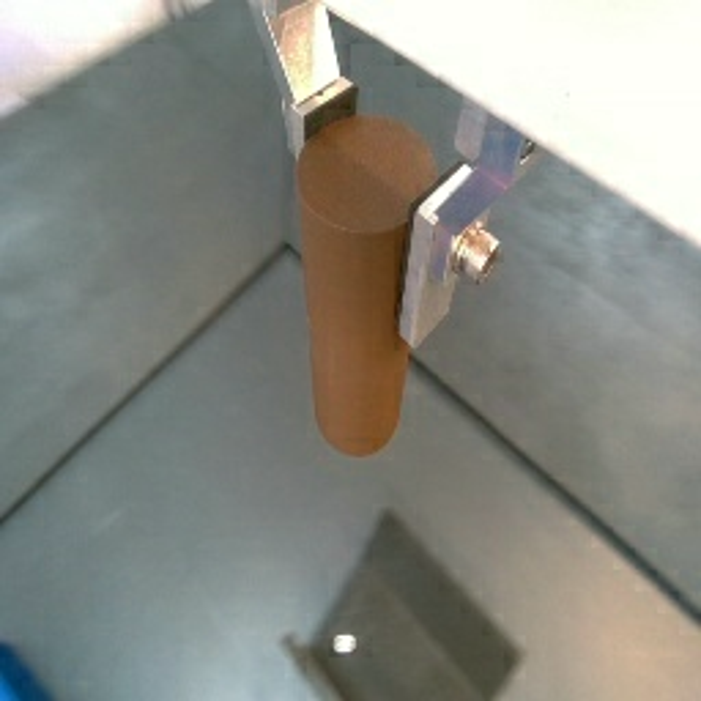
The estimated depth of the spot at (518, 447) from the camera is 15.3 inches.
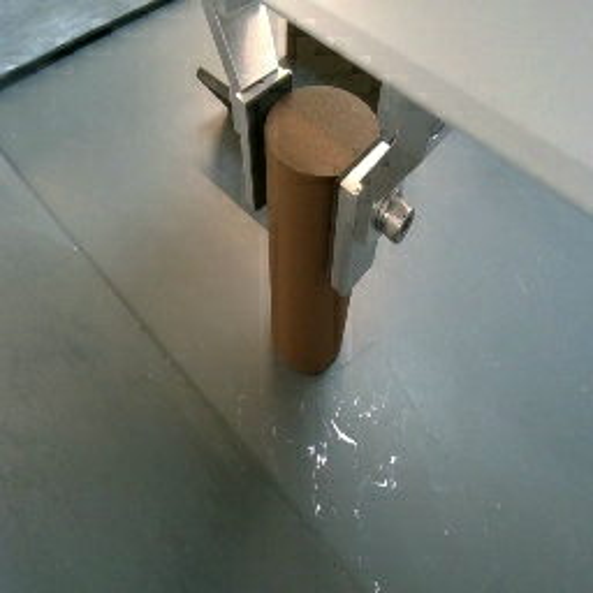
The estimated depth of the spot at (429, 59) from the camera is 2.8 inches.
